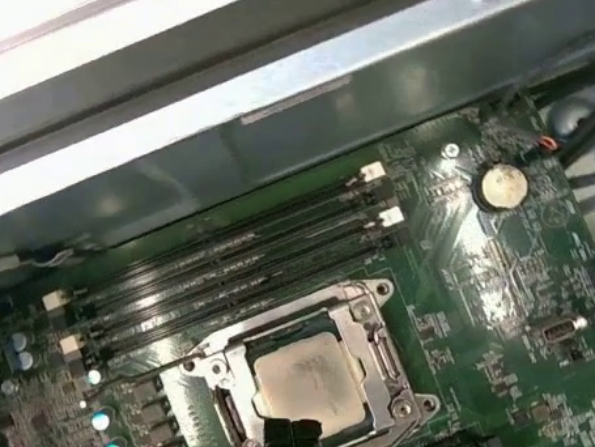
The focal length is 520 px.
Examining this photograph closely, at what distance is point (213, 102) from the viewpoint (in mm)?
88

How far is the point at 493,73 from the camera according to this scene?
20.1 centimetres

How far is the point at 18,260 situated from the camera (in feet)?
0.630

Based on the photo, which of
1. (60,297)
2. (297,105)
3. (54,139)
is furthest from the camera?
(60,297)

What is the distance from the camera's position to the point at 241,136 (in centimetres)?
14.6

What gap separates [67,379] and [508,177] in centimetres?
21.8

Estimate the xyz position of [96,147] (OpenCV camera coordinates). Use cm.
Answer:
(-3.4, -1.3, 8.7)

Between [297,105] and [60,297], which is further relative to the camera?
[60,297]

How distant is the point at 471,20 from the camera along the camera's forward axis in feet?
0.301

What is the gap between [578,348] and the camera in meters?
0.237

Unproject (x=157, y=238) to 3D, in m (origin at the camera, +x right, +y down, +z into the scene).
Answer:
(-0.064, 0.007, 0.232)

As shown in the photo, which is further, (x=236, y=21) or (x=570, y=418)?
(x=570, y=418)

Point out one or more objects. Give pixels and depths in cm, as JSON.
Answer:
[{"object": "cpu", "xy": [306, 379], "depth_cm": 22.4}]

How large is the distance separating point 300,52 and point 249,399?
0.173 m

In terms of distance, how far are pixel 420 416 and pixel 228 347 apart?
89mm

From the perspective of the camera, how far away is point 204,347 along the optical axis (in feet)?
0.745

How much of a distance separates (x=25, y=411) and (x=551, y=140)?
259 millimetres

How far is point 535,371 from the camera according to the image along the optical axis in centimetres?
23.7
